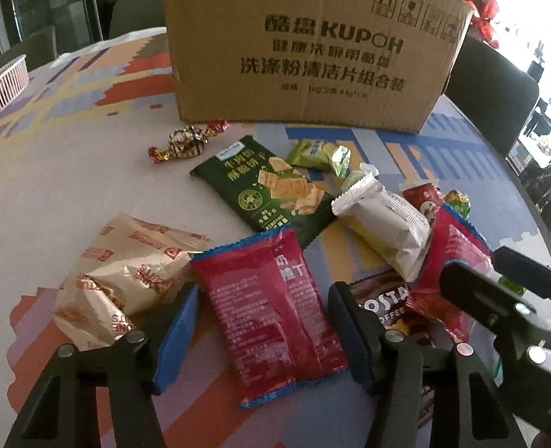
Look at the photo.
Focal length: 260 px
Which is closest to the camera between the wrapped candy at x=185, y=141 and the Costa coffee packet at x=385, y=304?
Costa coffee packet

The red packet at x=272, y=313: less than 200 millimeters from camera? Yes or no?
yes

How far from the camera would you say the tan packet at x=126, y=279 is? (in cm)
9.0

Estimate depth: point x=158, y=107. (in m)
0.214

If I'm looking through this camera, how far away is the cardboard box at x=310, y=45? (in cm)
14.6

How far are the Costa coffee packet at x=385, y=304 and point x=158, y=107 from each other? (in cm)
25.0

